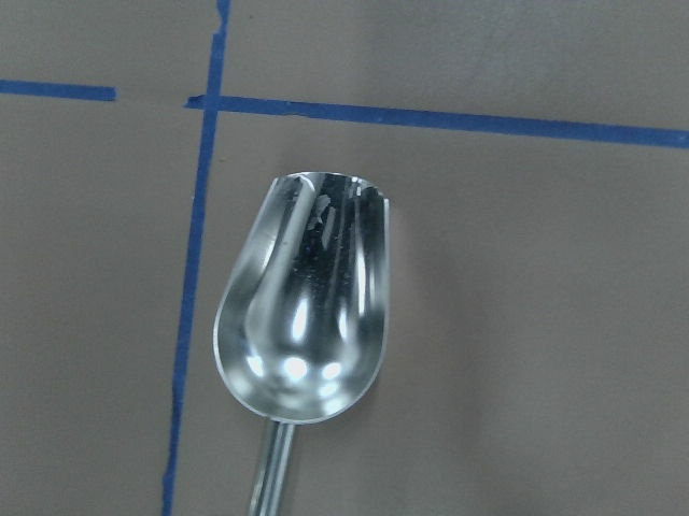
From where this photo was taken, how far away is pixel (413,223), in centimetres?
The camera is 30.9 cm from pixel (413,223).
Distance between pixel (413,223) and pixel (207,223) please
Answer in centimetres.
I get 13.8 cm.
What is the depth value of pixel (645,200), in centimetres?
Around 28.5 cm.
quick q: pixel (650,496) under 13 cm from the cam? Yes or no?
No.
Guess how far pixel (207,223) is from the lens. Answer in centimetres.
Roughly 33.4 cm.
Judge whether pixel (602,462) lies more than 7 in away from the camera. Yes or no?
Yes.
